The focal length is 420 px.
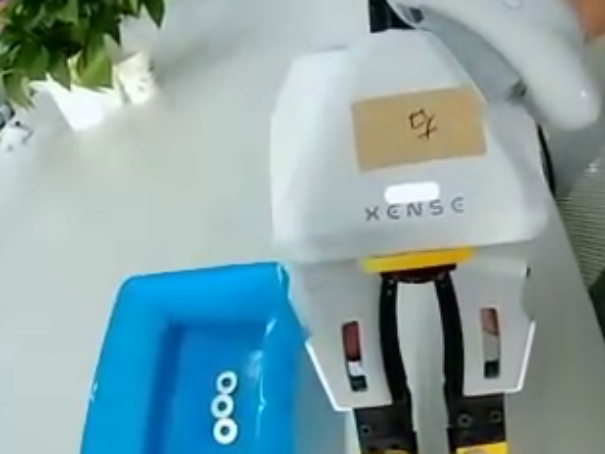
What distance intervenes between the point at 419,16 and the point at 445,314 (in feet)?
0.34

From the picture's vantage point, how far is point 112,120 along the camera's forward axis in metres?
0.61

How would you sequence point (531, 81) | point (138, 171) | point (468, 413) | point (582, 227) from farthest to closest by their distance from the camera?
point (138, 171) > point (582, 227) > point (468, 413) > point (531, 81)

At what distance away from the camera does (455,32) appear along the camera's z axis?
80 mm

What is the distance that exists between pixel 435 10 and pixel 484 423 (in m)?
0.14

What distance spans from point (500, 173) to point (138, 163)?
474 mm

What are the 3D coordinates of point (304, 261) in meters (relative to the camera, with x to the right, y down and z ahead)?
(0.000, 0.008, 0.093)

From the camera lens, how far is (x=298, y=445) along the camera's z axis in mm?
211

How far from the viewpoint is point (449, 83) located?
0.08 meters

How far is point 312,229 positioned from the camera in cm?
8.6

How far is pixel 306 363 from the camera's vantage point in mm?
246

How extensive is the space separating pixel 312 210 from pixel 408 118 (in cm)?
2.7

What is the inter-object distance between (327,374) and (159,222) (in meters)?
0.28

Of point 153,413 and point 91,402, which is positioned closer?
point 91,402

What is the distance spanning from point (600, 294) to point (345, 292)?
22.7 centimetres

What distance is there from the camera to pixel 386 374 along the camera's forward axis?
14.1cm

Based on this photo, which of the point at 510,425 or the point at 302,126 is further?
the point at 510,425

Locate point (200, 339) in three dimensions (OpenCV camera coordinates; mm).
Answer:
(-74, 74, 275)

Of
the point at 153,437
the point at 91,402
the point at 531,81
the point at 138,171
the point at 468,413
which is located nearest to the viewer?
the point at 531,81

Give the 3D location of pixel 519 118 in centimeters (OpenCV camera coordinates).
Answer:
(4.9, -2.7, 8.6)

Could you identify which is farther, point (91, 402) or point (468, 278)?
point (91, 402)

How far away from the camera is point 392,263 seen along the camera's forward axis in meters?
0.09

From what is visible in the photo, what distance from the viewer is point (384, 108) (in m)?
0.08
